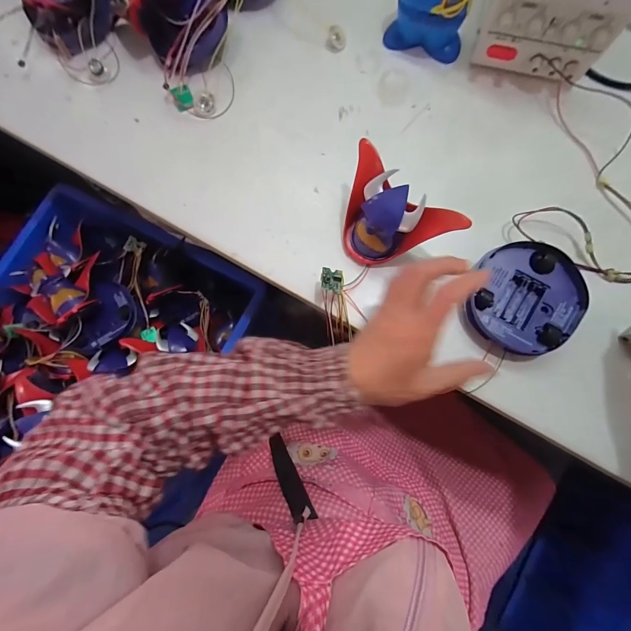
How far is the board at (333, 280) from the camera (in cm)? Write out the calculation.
Opposite edges: (336, 269), (336, 293)
Real span ≈ 2.5 cm
Span in pixels = 293 − 269 = 24 px
Focal length ≈ 330 px
Depth = focal length × real span ÷ span in pixels = 330 × 2.5 ÷ 24 = 34.4 cm
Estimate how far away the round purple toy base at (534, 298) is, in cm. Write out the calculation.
Opposite edges: (464, 304), (589, 304)
Real span ≈ 12.7 cm
Span in pixels = 589 − 464 = 125 px
Depth = focal length × real span ÷ span in pixels = 330 × 12.7 ÷ 125 = 33.5 cm
